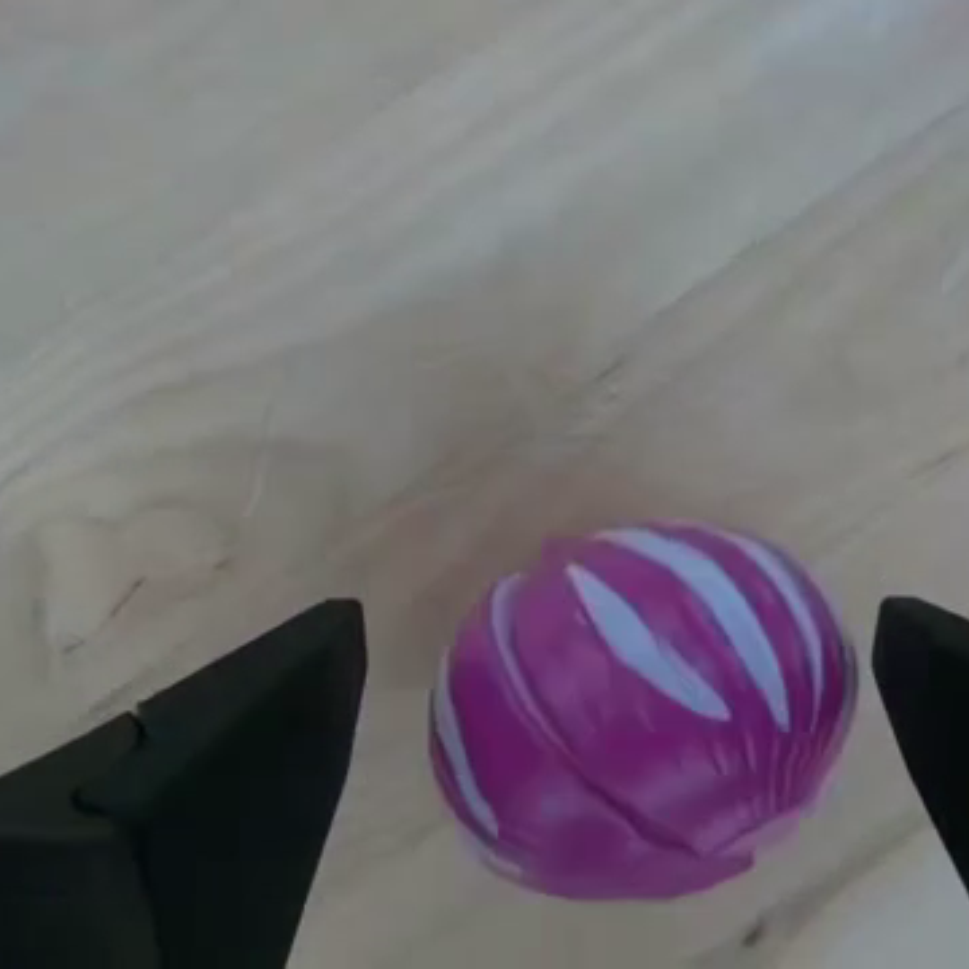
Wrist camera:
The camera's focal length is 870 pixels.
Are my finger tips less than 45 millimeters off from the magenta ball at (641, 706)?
yes
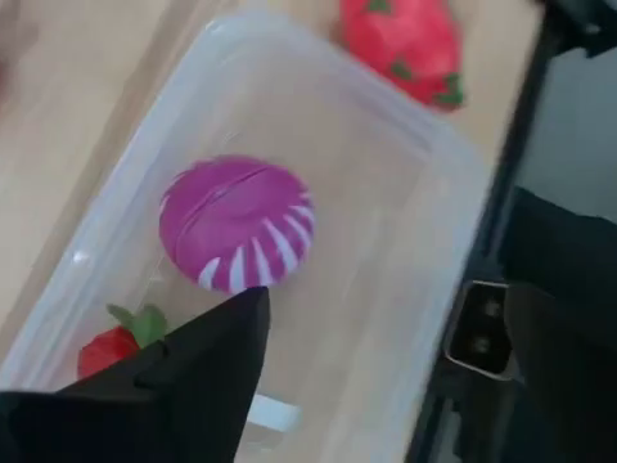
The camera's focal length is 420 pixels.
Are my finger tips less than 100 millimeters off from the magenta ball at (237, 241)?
yes
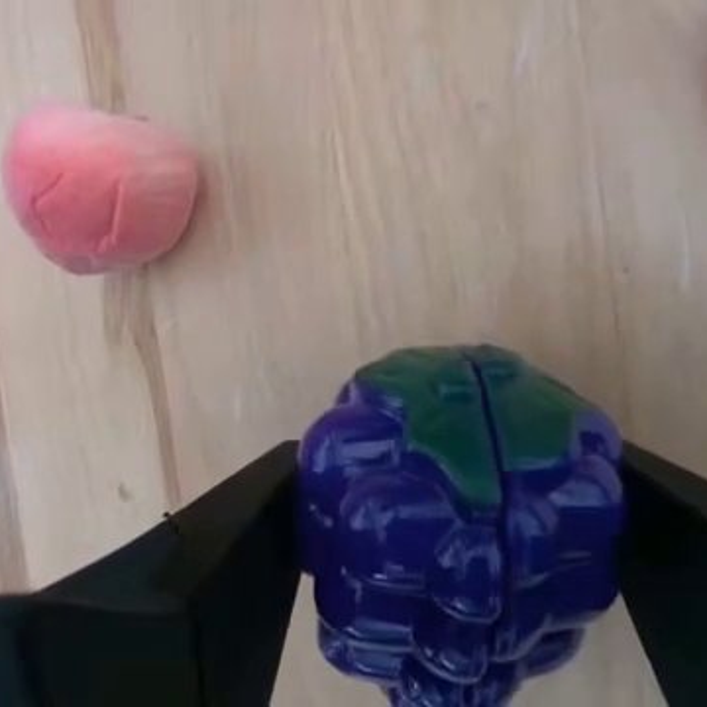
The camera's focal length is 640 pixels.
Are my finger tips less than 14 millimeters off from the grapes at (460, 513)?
no
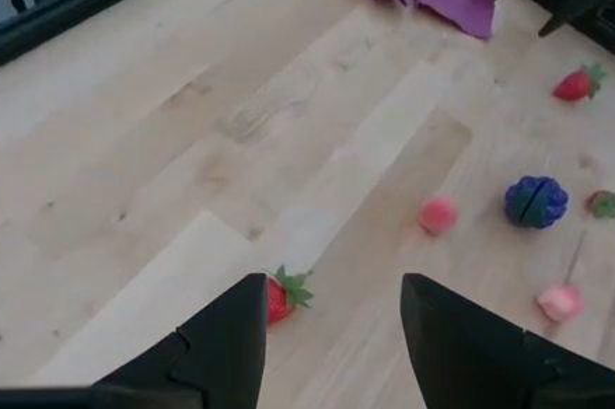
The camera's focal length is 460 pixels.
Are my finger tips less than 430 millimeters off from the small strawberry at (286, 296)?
yes
